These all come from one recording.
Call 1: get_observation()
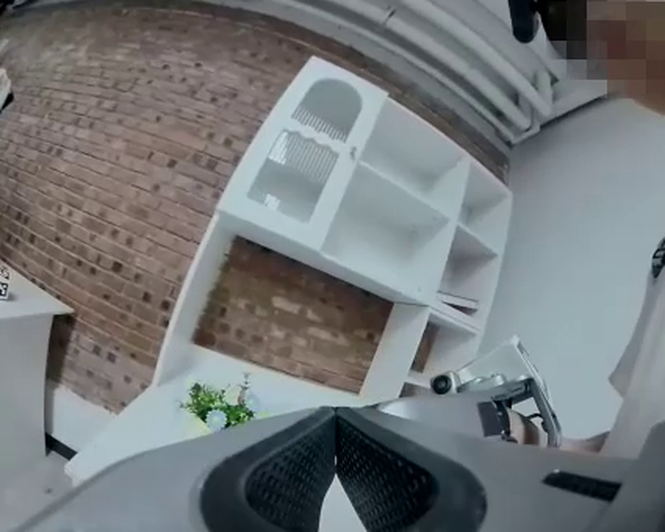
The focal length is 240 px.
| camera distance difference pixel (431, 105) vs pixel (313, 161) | 0.574 meters. |
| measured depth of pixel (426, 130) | 0.829 meters. |
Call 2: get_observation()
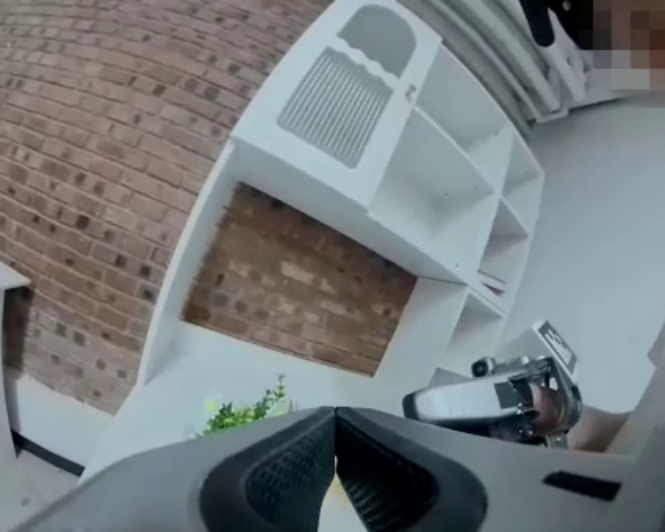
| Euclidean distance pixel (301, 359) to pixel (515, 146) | 1.117 meters. |
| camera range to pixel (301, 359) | 0.721 meters. |
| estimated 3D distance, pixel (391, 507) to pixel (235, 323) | 0.736 meters. |
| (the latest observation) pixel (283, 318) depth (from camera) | 0.765 meters. |
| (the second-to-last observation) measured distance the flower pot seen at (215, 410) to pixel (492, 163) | 1.862 meters. |
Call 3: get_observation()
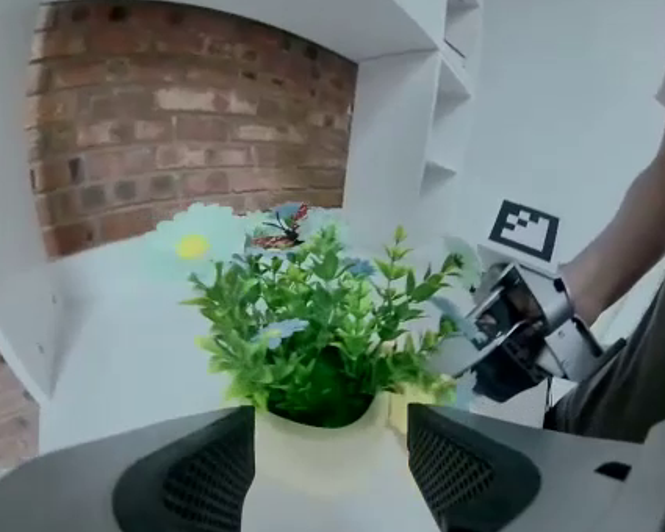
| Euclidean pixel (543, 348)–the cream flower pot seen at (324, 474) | 0.198 meters. |
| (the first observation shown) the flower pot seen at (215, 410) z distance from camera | 0.347 meters. |
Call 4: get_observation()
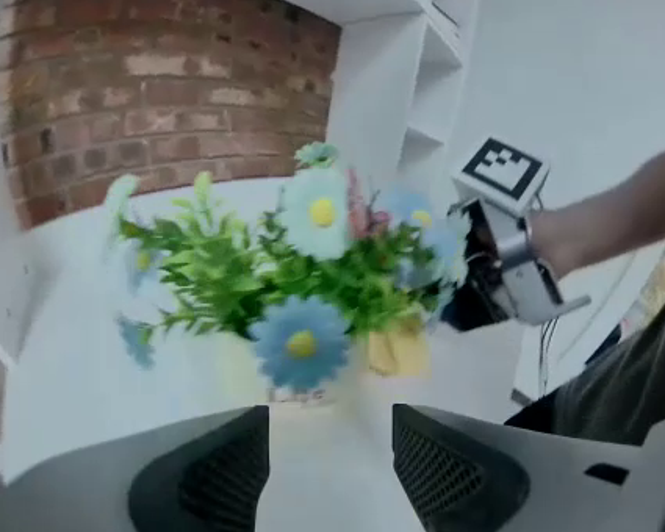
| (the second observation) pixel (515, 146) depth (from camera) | 0.740 meters. |
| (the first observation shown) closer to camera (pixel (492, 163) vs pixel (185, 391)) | Pixel (185, 391). |
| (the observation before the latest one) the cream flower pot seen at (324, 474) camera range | 0.143 meters. |
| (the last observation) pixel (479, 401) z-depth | 0.194 meters. |
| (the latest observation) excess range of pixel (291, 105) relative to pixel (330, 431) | 0.423 meters. |
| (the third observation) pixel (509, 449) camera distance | 0.040 meters. |
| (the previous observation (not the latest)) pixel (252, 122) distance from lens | 0.502 meters. |
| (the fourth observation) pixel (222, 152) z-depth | 0.516 meters. |
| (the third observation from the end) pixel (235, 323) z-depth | 0.708 meters. |
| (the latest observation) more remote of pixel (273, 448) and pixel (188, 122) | Pixel (188, 122). |
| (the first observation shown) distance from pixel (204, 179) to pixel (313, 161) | 0.504 meters. |
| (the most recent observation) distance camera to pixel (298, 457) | 0.139 meters. |
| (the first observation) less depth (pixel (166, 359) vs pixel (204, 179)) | Pixel (166, 359). |
